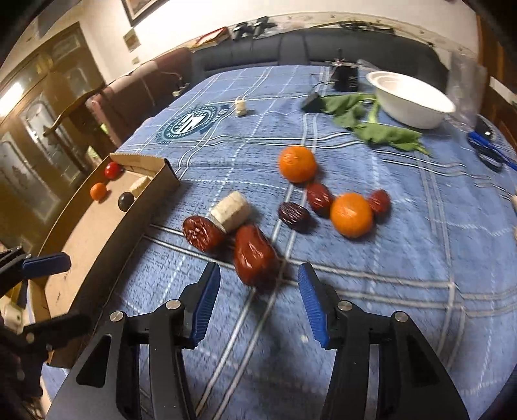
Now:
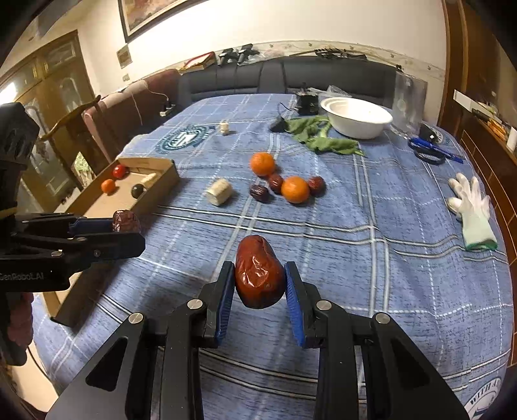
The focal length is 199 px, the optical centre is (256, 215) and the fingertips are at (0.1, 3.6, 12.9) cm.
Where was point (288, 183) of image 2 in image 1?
[342, 205]
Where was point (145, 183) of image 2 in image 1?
[133, 192]
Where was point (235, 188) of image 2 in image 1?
[257, 202]
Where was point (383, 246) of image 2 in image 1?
[460, 315]
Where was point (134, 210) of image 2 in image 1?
[119, 229]
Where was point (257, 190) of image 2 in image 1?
[291, 215]
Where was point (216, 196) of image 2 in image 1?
[226, 221]
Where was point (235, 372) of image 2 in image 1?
out of view
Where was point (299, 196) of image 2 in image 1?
[360, 228]
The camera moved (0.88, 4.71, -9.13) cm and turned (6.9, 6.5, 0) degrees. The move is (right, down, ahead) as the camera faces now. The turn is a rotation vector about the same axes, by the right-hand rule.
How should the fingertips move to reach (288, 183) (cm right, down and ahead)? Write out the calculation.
In image 1: (342, 205)
Lens distortion: small
With the camera's turn undone = (342, 205) rotated by (-6.9, -6.5, 0) degrees = (316, 229)
Disparity in y = 229 - 183 = 46 px
Pixels from centre = 229 - 215 = 14 px
Depth = (focal length * move down - pixels from centre * move ahead) / disparity = (199 * 4.71 - 14 * (-9.13)) / 46 = (937.29 - (-127.82)) / 46 = 1065.11 / 46 = 23.2 cm
Right of the camera = (x - centre x) * depth / focal length = (288 - 256) * 23.2 / 199 = 3.7 cm
Down from the camera = (y - centre y) * depth / focal length = (183 - 215) * 23.2 / 199 = -3.7 cm
Offset = (right, down, depth) - fingertips = (3.7, -3.7, 23.2) - (0.1, 3.6, 12.9) = (3.6, -7.3, 10.3) cm
If I closed now, would that point be between the fingertips? no
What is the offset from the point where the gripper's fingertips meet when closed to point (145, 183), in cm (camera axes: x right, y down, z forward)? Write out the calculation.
In image 1: (133, 192)
Lens distortion: noticeable, but triangulation still works here
With the camera's turn undone = (133, 192) rotated by (-6.9, -6.5, 0) degrees = (100, 215)
Disparity in x = 100 - 145 = -45 px
Pixels from centre = 100 - 256 = -156 px
Depth = (focal length * move right - pixels from centre * move ahead) / disparity = (199 * 0.88 - (-156) * (-9.13)) / (-45) = (175.12 - 1424.28) / (-45) = -1249.16 / (-45) = 27.8 cm
Right of the camera ≈ -17.6 cm
Down from the camera ≈ -4.9 cm
Offset = (right, down, depth) - fingertips = (-17.6, -4.9, 27.8) - (0.1, 3.6, 12.9) = (-17.7, -8.5, 14.9) cm
If I closed now, would that point be between the fingertips? no
